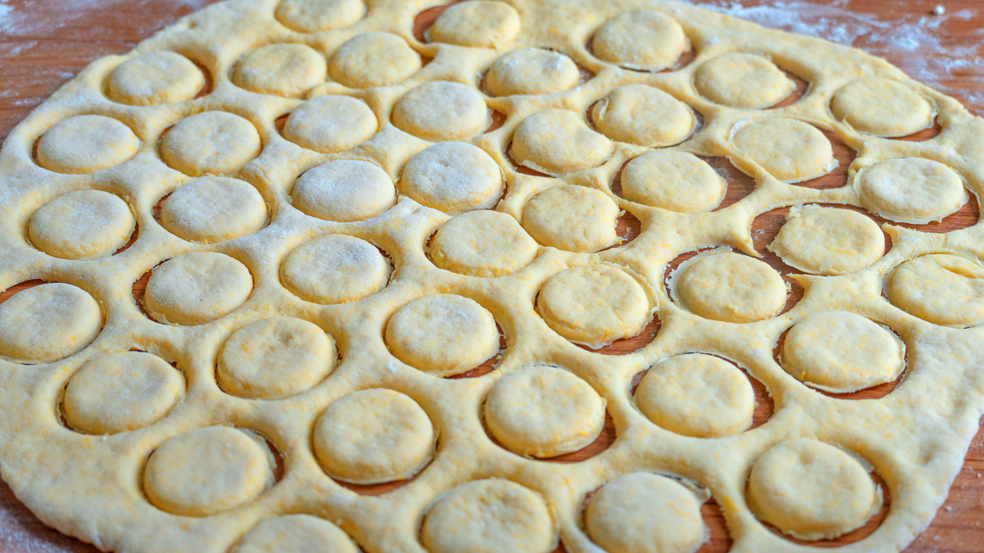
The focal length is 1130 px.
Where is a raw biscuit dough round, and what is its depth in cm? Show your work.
Position in the image: (811, 490)
Opposite edges: (748, 477), (881, 504)
Size in the image = √((881 - 748)² + (504 - 477)²) = 136 px
Actual size ≈ 6.2 cm
Distance = focal length × actual size / size in the image = 1130 × 6.2 / 136 = 51.5 cm
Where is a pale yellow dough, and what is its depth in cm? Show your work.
Position in the image: (374, 437)
Opposite edges: (314, 441), (434, 434)
Size in the image = √((434 - 314)² + (441 - 434)²) = 120 px
Actual size ≈ 5.6 cm
Distance = focal length × actual size / size in the image = 1130 × 5.6 / 120 = 52.7 cm
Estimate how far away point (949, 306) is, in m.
0.59
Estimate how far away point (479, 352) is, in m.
0.57
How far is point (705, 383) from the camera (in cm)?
55.3
